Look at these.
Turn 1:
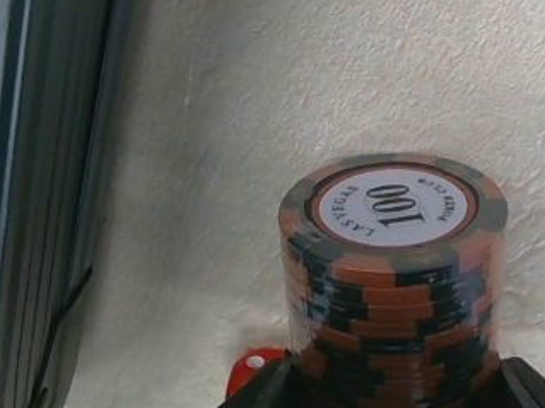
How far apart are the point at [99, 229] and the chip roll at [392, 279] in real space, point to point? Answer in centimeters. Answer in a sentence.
The straight-line distance between the point at [99, 229] and the chip roll at [392, 279] is 7.3 centimetres.

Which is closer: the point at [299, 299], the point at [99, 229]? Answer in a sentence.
Depth-wise, of the point at [299, 299] and the point at [99, 229], the nearer is the point at [299, 299].

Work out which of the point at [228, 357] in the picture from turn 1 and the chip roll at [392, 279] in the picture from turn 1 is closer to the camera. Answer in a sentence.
From the camera's viewpoint, the closer of the point at [228, 357] in the picture from turn 1 and the chip roll at [392, 279] in the picture from turn 1 is the chip roll at [392, 279] in the picture from turn 1.

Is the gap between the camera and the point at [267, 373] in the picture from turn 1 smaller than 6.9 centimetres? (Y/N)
N

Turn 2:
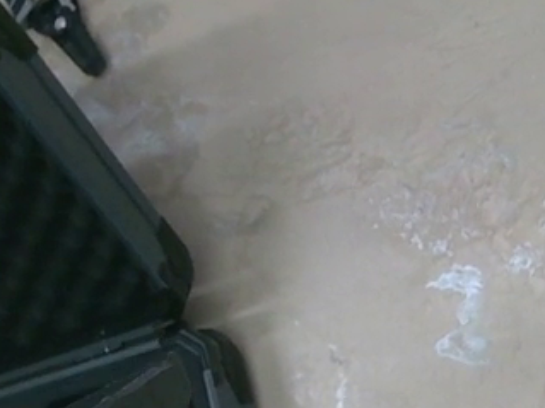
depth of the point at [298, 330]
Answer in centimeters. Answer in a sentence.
By my estimate, the point at [298, 330] is 47.2 centimetres from the camera.

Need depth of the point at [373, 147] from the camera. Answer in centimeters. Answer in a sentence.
The camera is separated from the point at [373, 147] by 46.7 centimetres.

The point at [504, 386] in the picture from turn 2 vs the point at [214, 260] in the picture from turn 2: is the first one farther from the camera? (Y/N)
N

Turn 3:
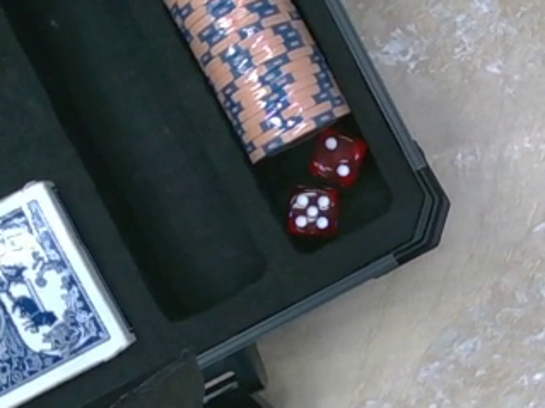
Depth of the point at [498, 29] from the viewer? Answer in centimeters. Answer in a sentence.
Measured from the camera, the point at [498, 29] is 30.5 centimetres away.

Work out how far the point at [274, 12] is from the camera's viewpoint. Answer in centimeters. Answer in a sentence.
From where the picture was taken, the point at [274, 12] is about 25.5 centimetres away.

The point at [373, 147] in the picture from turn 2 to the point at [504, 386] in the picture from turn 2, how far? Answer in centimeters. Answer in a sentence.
The point at [373, 147] in the picture from turn 2 and the point at [504, 386] in the picture from turn 2 are 16.6 centimetres apart.

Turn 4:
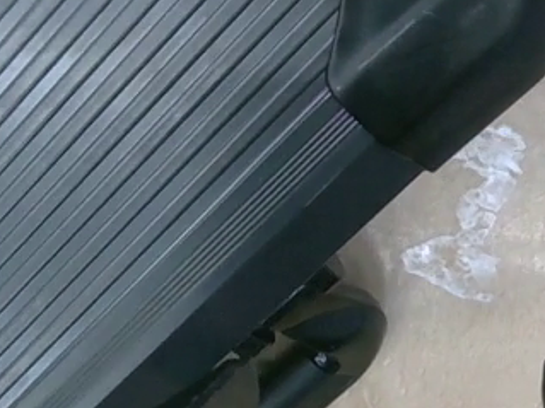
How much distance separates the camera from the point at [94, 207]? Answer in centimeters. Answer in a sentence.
Measured from the camera, the point at [94, 207] is 13.3 centimetres away.

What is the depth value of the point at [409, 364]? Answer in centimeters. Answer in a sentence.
The camera is separated from the point at [409, 364] by 24.7 centimetres.

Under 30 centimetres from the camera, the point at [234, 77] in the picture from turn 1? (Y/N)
Y

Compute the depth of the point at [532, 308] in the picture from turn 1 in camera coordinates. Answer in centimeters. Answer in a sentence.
The estimated depth of the point at [532, 308] in the picture from turn 1 from the camera is 15.8 centimetres.

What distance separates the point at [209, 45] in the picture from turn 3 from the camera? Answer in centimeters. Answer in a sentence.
The depth at the point at [209, 45] in the picture from turn 3 is 25.9 centimetres.

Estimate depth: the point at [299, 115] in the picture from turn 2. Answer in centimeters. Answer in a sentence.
The image puts the point at [299, 115] in the picture from turn 2 at a depth of 49.1 centimetres.

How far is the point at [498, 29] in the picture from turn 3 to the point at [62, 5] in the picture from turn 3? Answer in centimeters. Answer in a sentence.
The straight-line distance between the point at [498, 29] in the picture from turn 3 and the point at [62, 5] in the picture from turn 3 is 17.3 centimetres.

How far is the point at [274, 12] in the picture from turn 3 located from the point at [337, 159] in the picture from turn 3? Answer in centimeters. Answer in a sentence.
A string stretched from the point at [274, 12] in the picture from turn 3 to the point at [337, 159] in the picture from turn 3 would measure 5.7 centimetres.

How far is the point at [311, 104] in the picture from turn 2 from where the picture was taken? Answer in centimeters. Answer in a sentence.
The point at [311, 104] in the picture from turn 2 lies at roughly 48.8 centimetres from the camera.

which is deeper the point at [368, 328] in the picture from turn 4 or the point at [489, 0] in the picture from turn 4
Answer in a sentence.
Of the point at [368, 328] in the picture from turn 4 and the point at [489, 0] in the picture from turn 4, the more remote from the camera is the point at [368, 328] in the picture from turn 4.

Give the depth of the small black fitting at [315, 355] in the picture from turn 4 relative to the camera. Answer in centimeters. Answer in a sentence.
Relative to the camera, the small black fitting at [315, 355] in the picture from turn 4 sits at a depth of 22.5 centimetres.

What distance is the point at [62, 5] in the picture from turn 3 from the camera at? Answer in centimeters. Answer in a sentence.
The depth at the point at [62, 5] in the picture from turn 3 is 29.3 centimetres.

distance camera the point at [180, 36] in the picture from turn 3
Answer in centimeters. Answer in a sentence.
By my estimate, the point at [180, 36] in the picture from turn 3 is 27.1 centimetres from the camera.

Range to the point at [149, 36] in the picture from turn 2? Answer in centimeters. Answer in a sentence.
By my estimate, the point at [149, 36] in the picture from turn 2 is 54.6 centimetres from the camera.

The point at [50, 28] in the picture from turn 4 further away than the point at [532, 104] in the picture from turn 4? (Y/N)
N

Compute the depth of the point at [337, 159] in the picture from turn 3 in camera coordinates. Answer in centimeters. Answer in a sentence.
Measured from the camera, the point at [337, 159] in the picture from turn 3 is 27.2 centimetres away.

